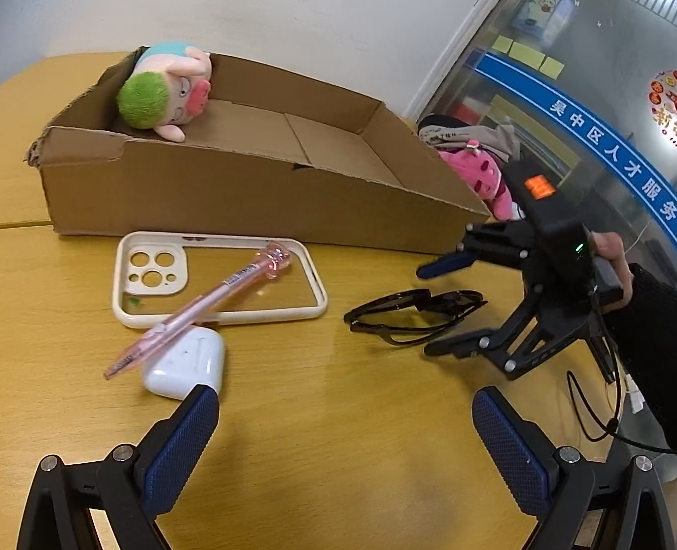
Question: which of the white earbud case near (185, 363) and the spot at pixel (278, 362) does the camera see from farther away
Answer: The spot at pixel (278, 362).

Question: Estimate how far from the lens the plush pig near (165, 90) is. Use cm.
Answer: 23.2 centimeters.

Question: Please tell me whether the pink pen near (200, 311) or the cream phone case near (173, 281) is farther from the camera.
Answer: The cream phone case.

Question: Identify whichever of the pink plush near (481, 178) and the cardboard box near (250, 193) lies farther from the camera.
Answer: The pink plush.

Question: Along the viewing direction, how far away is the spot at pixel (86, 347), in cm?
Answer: 12.7 centimeters.

